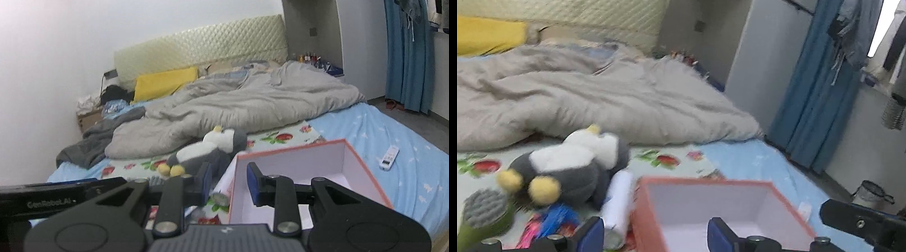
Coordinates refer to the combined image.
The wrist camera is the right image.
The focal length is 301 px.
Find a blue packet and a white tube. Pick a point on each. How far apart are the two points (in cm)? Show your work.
Blue packet: at (553, 219), depth ≈ 47.0 cm
White tube: at (619, 207), depth ≈ 56.5 cm
Gap in the image plane ≈ 10.1 cm
Depth gap = 56.5 − 47.0 = 9.5 cm
Straight-line distance = √(gap in the image plane² + depth gap²) = √(10.1² + 9.5²) = 13.9 cm
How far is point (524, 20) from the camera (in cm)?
166.6
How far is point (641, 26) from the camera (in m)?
2.026
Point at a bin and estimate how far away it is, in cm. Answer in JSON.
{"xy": [872, 192], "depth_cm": 175.2}
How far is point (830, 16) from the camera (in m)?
1.982
